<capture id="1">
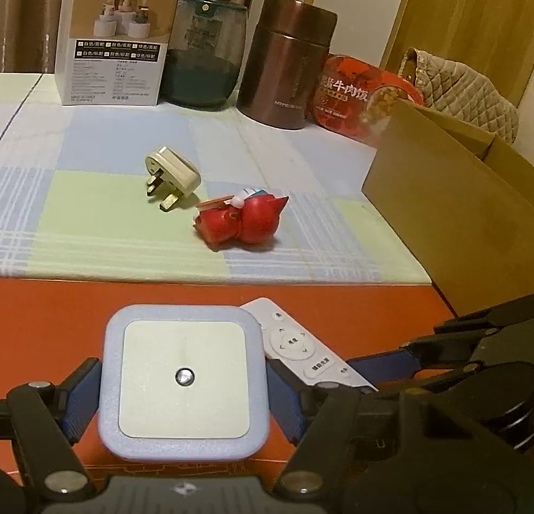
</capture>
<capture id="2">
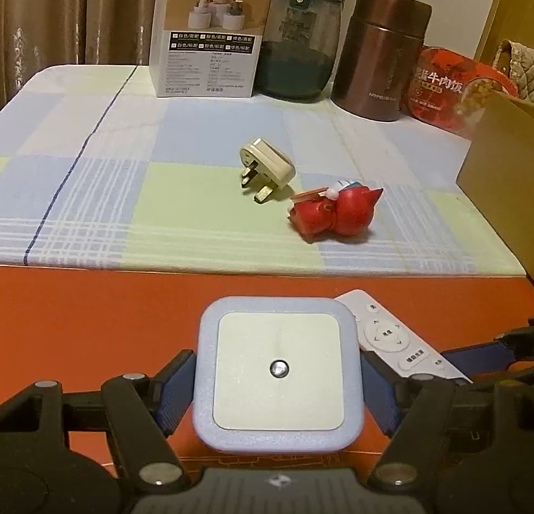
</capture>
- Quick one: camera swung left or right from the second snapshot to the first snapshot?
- Right.
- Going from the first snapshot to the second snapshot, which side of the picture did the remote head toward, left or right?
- Right.
